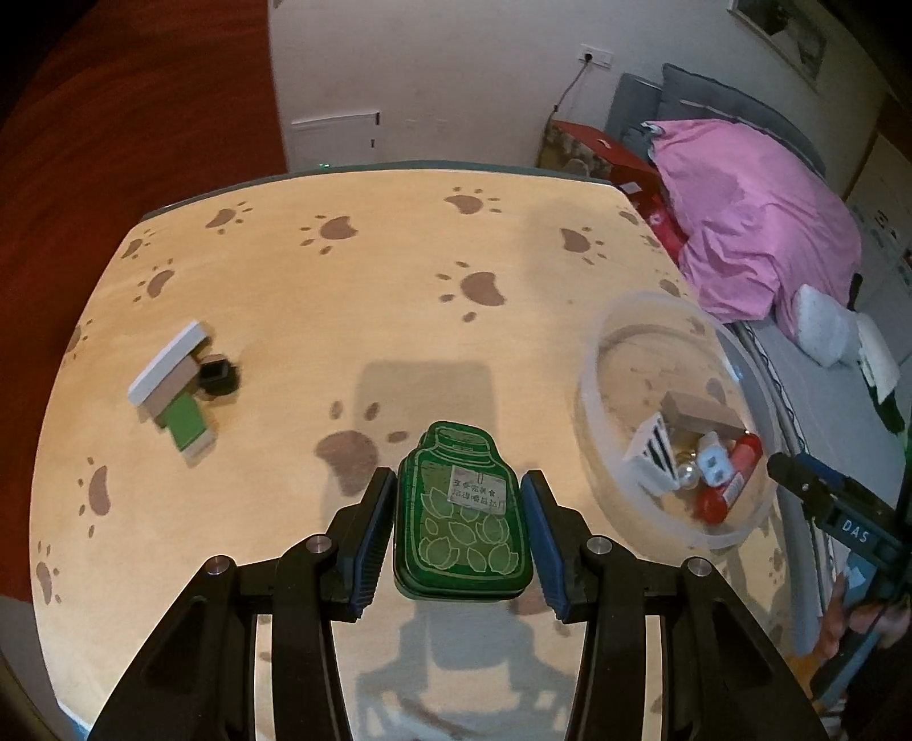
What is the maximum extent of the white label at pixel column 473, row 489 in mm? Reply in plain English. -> About 19 mm.
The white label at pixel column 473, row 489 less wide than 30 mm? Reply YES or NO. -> YES.
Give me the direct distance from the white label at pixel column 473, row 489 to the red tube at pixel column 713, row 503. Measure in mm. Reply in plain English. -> I get 210 mm.
